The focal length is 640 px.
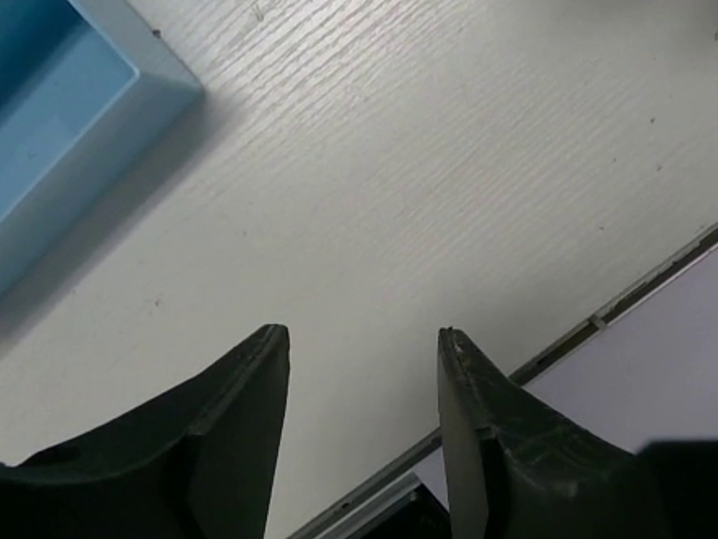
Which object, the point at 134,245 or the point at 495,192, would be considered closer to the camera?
the point at 495,192

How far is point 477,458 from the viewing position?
0.075 metres

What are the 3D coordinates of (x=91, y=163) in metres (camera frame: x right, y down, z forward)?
(-0.107, -0.042, 0.259)

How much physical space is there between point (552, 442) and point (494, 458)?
1.1 centimetres

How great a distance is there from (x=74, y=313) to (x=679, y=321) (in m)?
0.291

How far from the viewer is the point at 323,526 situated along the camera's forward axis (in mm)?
329

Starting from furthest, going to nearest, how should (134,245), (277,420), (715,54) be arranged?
(134,245) > (715,54) > (277,420)

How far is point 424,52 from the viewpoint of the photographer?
0.282 metres

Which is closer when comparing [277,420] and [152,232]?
[277,420]

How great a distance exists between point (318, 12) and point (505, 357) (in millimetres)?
180

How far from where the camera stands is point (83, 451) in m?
0.078

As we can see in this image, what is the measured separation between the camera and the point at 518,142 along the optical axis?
28.5 centimetres

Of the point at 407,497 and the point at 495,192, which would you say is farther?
the point at 407,497

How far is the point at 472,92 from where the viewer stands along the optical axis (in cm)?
28.3

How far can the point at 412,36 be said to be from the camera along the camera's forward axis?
281mm

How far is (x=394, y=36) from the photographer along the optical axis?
0.282 m

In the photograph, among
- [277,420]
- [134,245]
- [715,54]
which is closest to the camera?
[277,420]

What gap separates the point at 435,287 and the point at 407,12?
0.124 meters

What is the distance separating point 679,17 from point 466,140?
0.346 feet

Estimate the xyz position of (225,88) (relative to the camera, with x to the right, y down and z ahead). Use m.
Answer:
(-0.061, -0.082, 0.293)

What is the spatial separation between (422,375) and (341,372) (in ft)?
0.130

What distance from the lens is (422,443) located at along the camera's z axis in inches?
12.43

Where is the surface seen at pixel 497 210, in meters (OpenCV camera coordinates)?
(0.064, -0.027, 0.292)
